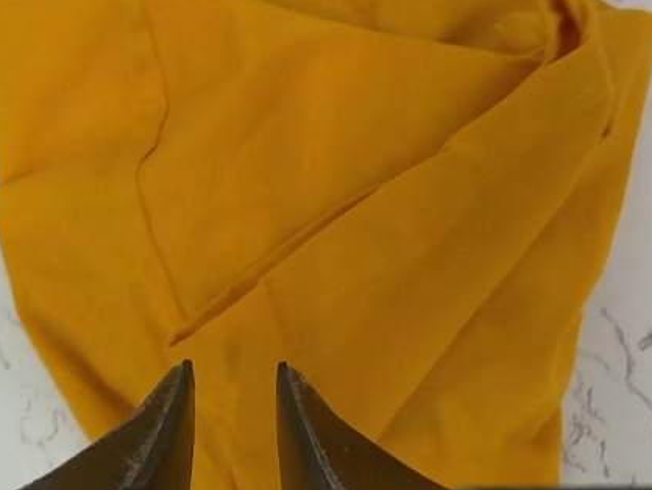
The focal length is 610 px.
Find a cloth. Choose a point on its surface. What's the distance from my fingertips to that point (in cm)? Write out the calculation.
Where the fingertips would meet: at (233, 381), depth ≈ 14.9 cm
Cloth: at (337, 155), depth ≈ 20.2 cm
Forward = object depth - fingertip depth = 20.2 - 14.9 = 5.3 cm
Right of the fingertips ≈ 3.4 cm
Down from the fingertips ≈ -6.7 cm
Distance = √(forward² + right² + down²) = √(5.3² + 3.4² + (-6.7)²) = 9.2 cm
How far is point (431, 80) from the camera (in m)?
0.195
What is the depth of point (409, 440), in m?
0.191
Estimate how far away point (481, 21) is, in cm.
21.1
